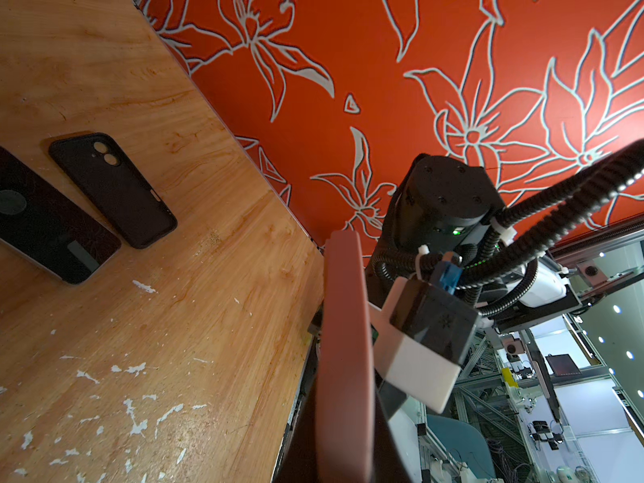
<question>Suppose someone pokes the loose black case located at (111,188) so it slides left in the picture; does it go toward the centre or away from the centre of the frame?</question>
<answer>Away from the centre.</answer>
<question>Should a person facing the camera turn right to look at the loose black case located at (111,188)?</question>
<answer>Yes.</answer>
